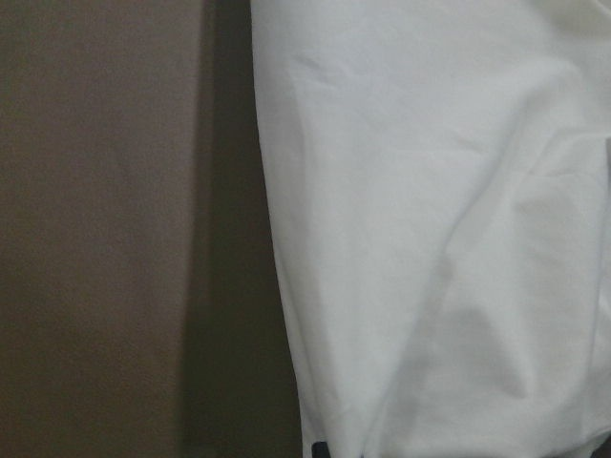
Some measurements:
In this picture, how far from the camera is the spot at <316, 23> (inches)? Return JSON.
=> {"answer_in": 7.5}
In this picture, how far from the camera is the spot at <518, 52> (inches)? Return JSON.
=> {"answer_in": 10.2}
In this picture, how far from the camera is the spot at <43, 93> (inches)? Return JSON.
=> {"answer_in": 6.2}
